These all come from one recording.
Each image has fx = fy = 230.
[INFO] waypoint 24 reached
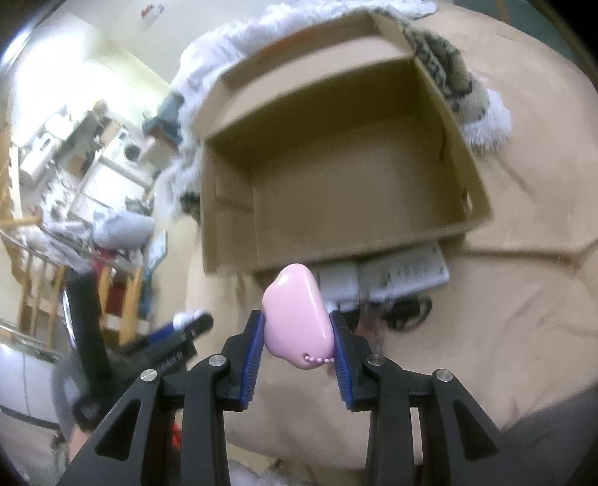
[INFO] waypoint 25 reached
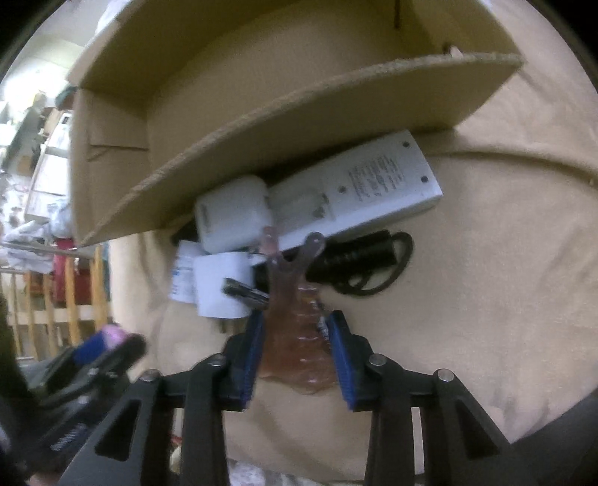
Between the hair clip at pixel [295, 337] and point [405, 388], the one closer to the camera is point [405, 388].
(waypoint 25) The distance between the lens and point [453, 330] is 9.7 centimeters.
